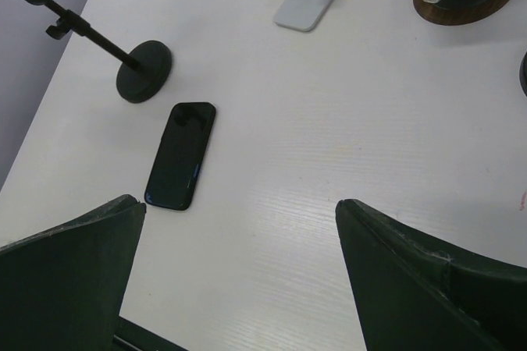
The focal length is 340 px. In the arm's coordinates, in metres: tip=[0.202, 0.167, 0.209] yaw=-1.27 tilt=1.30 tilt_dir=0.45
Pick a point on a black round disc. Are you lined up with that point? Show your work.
Black round disc: pixel (140, 83)
Spot straight below the gripper: (345, 256)
Error right in the image ~ -0.290 m
Error up in the image ~ 0.281 m
Image right, in the arm's axes = (cos(yaw), sin(yaw)) = (cos(-1.27), sin(-1.27)) = (0.296, -0.955)
Image up, in the arm's axes = (-sin(yaw), cos(yaw)) = (0.955, 0.296)
Move = error right * image right + error up * image up = -0.290 * (0.296, -0.955) + 0.281 * (0.955, 0.296) = (0.183, 0.360) m
Goal = tip + move = (0.202, 0.167) + (0.183, 0.360) = (0.385, 0.527) m
Length of the move = sqrt(0.183**2 + 0.360**2) = 0.404 m
Lined up (within 0.02 m)? 0.404 >= 0.02, so no
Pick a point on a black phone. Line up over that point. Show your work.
Black phone: pixel (185, 136)
Spot straight below the gripper: (345, 256)
Error right in the image ~ -0.194 m
Error up in the image ~ 0.167 m
Image right, in the arm's axes = (cos(yaw), sin(yaw)) = (cos(-1.27), sin(-1.27)) = (0.296, -0.955)
Image up, in the arm's axes = (-sin(yaw), cos(yaw)) = (0.955, 0.296)
Move = error right * image right + error up * image up = -0.194 * (0.296, -0.955) + 0.167 * (0.955, 0.296) = (0.102, 0.235) m
Goal = tip + move = (0.202, 0.167) + (0.102, 0.235) = (0.304, 0.402) m
Length of the move = sqrt(0.102**2 + 0.235**2) = 0.256 m
Lined up before moving (within 0.02 m)? 0.256 >= 0.02, so no
